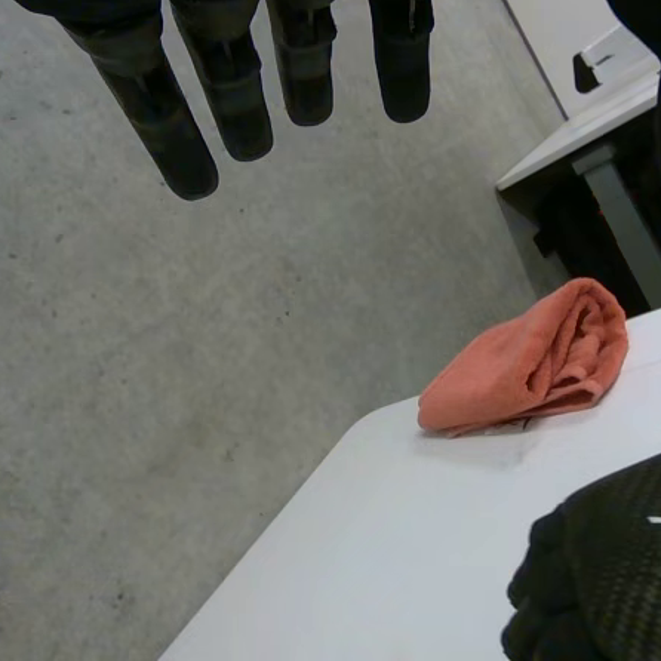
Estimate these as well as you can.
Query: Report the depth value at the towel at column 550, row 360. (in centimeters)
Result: 59.9 cm or so.
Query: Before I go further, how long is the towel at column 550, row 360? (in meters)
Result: Best guess, 0.255 m.
